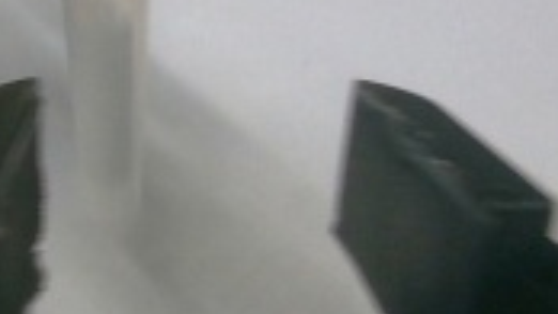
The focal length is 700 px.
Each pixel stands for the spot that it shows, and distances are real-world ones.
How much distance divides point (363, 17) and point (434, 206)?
0.809 ft

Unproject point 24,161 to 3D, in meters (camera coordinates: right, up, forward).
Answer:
(-0.031, -0.001, 0.082)

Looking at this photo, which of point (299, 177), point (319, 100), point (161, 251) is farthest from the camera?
point (319, 100)

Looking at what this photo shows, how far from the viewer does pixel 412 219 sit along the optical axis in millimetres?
88

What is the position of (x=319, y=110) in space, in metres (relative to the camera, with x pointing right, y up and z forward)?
(0.014, 0.018, 0.282)

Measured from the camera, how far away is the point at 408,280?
8.9 cm

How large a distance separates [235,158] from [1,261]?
19.0 centimetres

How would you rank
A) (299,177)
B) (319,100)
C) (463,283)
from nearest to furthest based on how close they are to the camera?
(463,283) → (299,177) → (319,100)

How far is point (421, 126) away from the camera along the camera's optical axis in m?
0.093

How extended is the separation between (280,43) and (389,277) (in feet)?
0.714

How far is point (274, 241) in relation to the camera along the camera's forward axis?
24.4cm

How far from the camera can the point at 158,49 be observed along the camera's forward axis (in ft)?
0.948

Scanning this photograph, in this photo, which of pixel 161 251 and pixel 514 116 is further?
pixel 514 116

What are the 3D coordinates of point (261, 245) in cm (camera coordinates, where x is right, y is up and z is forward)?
(-0.7, -2.9, 24.2)

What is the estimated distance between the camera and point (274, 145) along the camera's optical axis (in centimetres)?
26.8

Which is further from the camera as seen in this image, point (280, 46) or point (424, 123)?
point (280, 46)

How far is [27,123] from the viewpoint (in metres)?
0.086

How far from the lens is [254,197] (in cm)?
25.3

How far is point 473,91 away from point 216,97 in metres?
0.103

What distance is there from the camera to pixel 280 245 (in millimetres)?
243

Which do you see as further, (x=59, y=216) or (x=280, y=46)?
(x=280, y=46)

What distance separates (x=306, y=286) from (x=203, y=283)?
0.108ft
